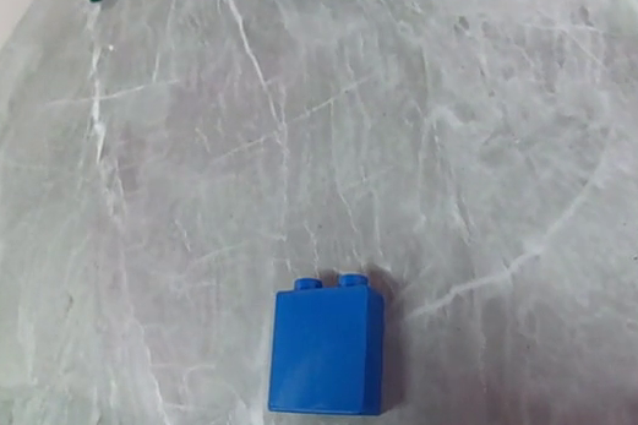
Operator: will need to grip the lego, how wide is it
Answer in a sentence.
Robot: To fit around the lego, the fingers should spread 33 millimetres.
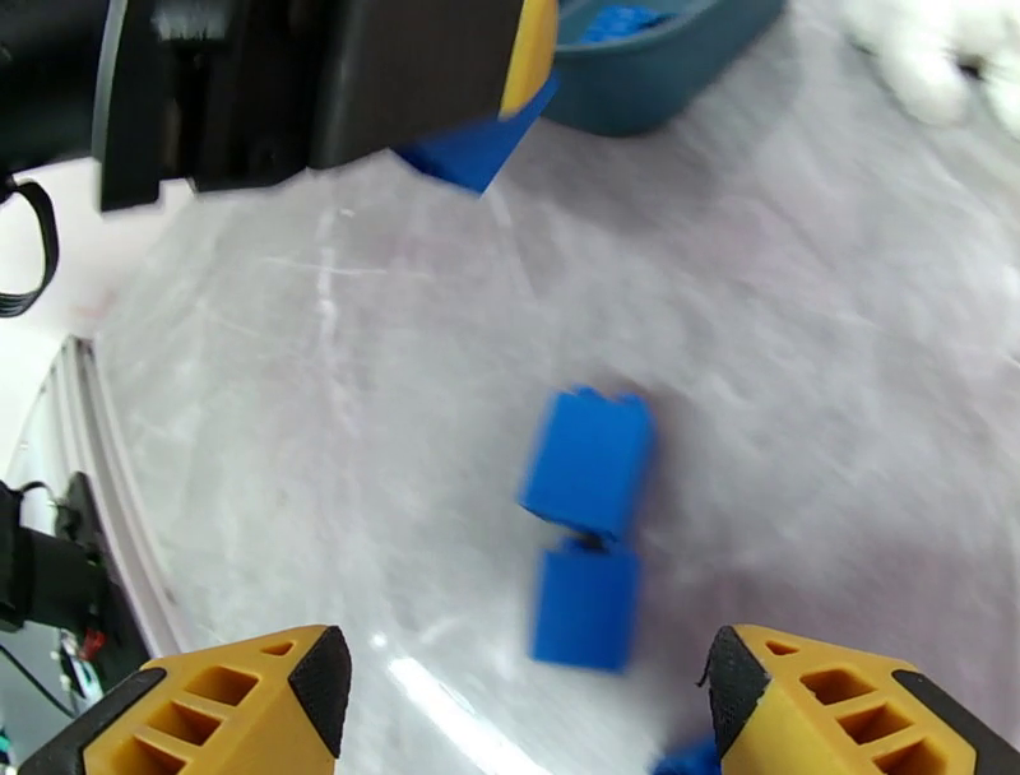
Operator: will need to grip the blue brick at column 593, row 448, how wide is it
Answer in a sentence.
Robot: To fit around the blue brick at column 593, row 448, the fingers should spread 34 millimetres.
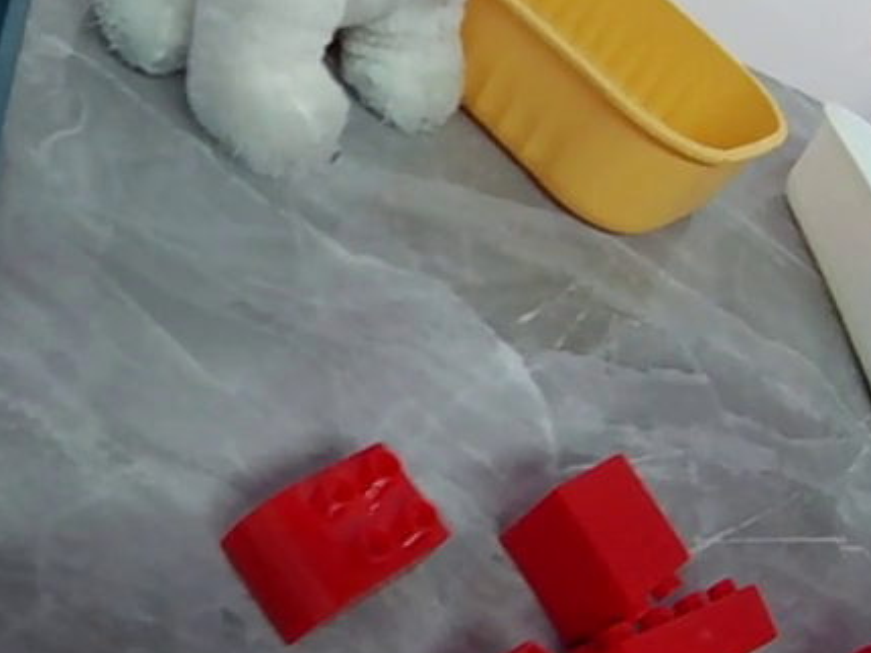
Operator: will need to grip the red lego at column 329, row 540, how wide is it
Answer in a sentence.
Robot: To fit around the red lego at column 329, row 540, the fingers should spread 32 millimetres.
